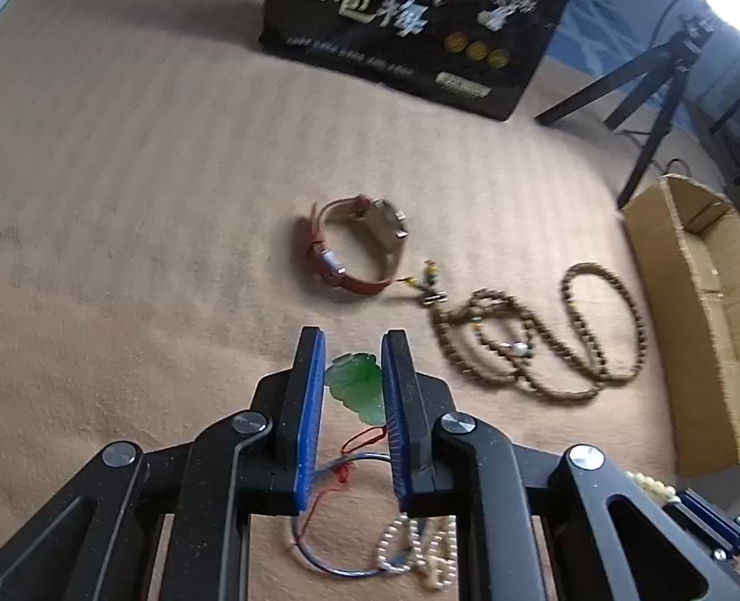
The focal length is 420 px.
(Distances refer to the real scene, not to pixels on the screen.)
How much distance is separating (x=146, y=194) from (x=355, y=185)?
5.38 inches

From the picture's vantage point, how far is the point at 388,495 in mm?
207

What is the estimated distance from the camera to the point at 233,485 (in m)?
0.07

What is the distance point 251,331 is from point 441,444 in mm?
159

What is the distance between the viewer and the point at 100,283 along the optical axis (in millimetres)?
200

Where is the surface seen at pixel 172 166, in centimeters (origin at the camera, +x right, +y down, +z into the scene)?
(-12.6, -8.2, 23.8)

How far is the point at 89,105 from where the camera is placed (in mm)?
231

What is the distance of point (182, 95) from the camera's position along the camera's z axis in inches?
10.21

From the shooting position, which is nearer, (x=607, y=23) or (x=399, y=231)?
(x=399, y=231)

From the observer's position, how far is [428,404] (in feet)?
0.31

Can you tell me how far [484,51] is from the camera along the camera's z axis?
29.3 cm

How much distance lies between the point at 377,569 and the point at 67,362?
0.628 ft

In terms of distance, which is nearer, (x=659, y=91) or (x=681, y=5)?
(x=659, y=91)

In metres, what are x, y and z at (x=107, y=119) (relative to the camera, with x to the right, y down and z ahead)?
(-0.183, -0.119, 0.233)

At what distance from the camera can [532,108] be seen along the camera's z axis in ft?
1.24

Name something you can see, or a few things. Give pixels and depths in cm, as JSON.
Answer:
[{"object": "green pendant", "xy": [357, 385], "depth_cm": 12.3}, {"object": "tan blanket", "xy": [108, 212], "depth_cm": 21.4}]

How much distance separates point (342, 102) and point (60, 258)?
23.1cm

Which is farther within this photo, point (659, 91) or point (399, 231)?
point (659, 91)
